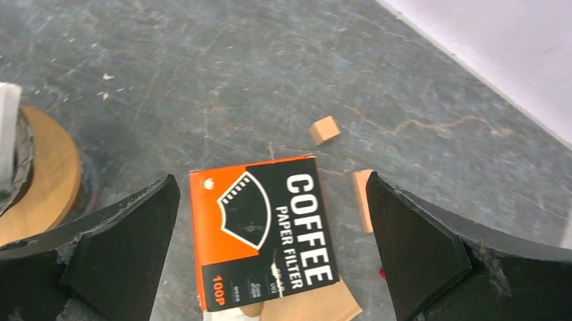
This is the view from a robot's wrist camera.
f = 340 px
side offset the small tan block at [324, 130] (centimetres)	right 6.0
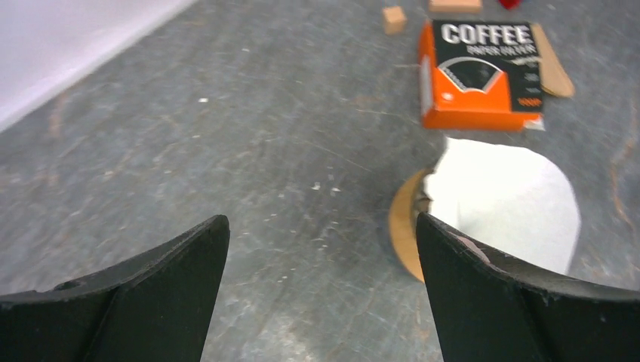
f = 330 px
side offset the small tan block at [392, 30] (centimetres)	right 10.2
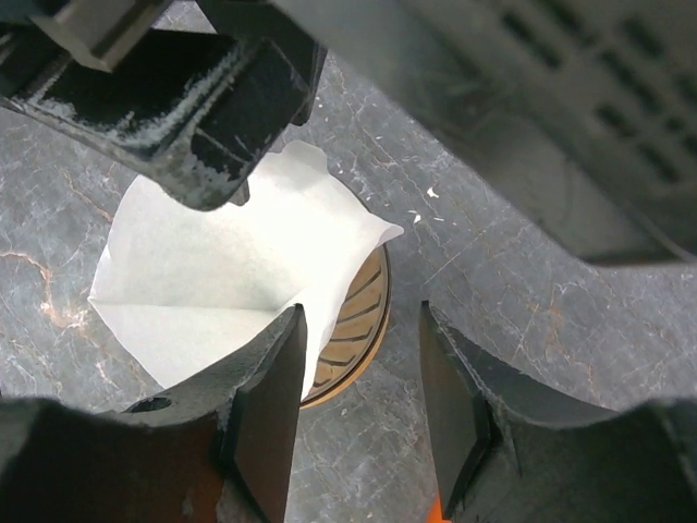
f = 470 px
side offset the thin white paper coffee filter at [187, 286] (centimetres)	left 7.8
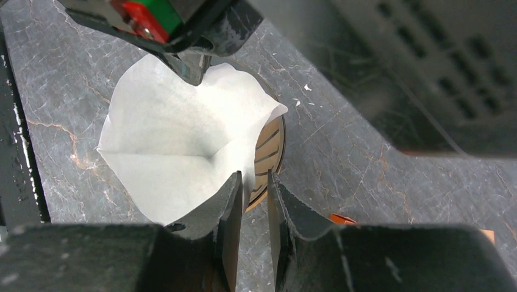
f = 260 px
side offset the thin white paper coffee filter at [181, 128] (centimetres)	left 4.8
